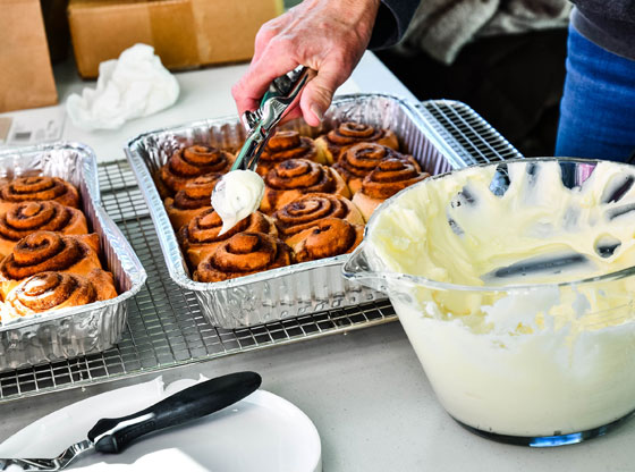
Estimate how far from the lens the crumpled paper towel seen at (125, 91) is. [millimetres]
Roughly 1519 mm

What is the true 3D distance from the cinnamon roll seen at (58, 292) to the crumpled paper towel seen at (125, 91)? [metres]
Roughly 0.546 m

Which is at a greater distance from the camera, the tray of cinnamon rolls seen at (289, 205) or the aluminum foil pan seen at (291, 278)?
The tray of cinnamon rolls

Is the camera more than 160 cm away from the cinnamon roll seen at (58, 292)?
No

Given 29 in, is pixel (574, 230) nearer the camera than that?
No

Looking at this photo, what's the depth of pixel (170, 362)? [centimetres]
Roughly 99.2 cm

